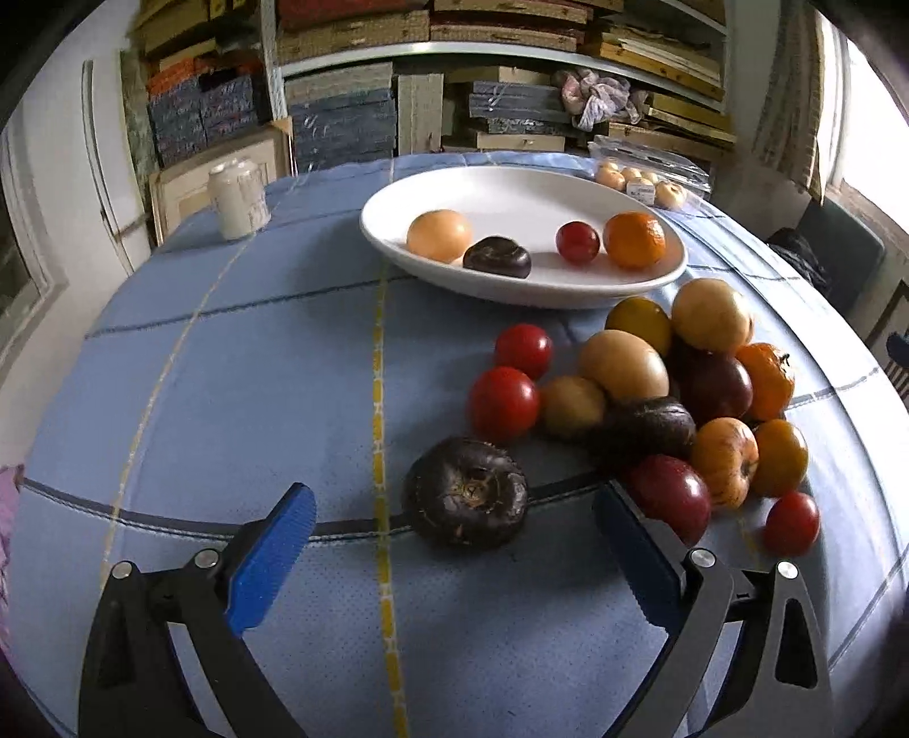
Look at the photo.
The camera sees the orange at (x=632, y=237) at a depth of 20.4 cm.
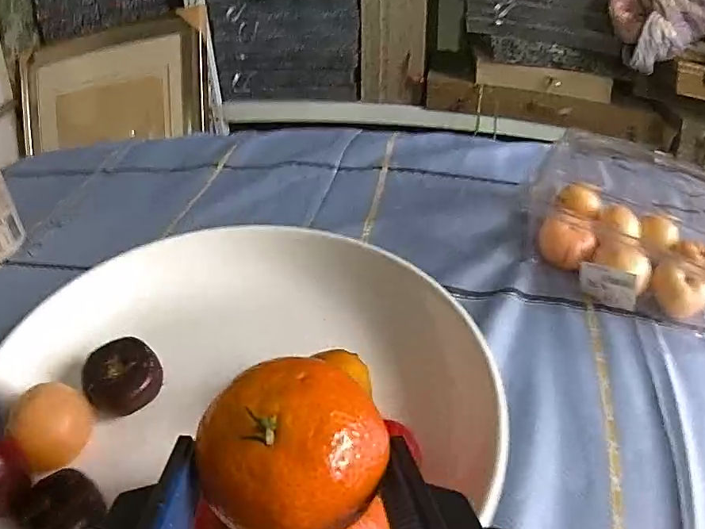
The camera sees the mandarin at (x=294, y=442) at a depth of 9.8 cm.
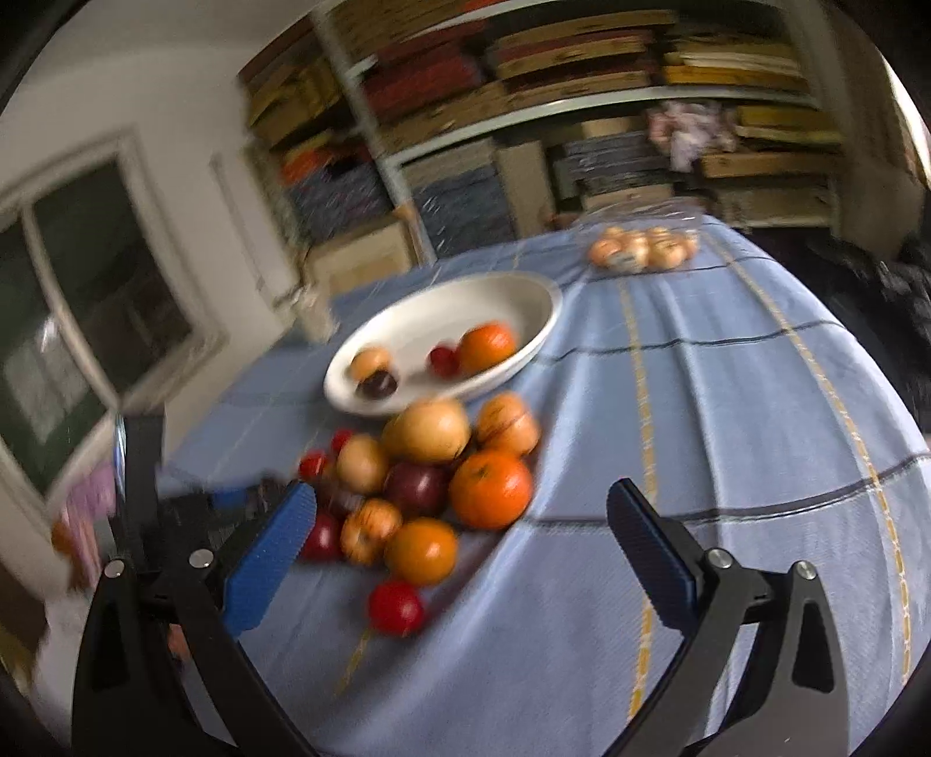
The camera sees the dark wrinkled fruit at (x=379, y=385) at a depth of 32.8 cm.
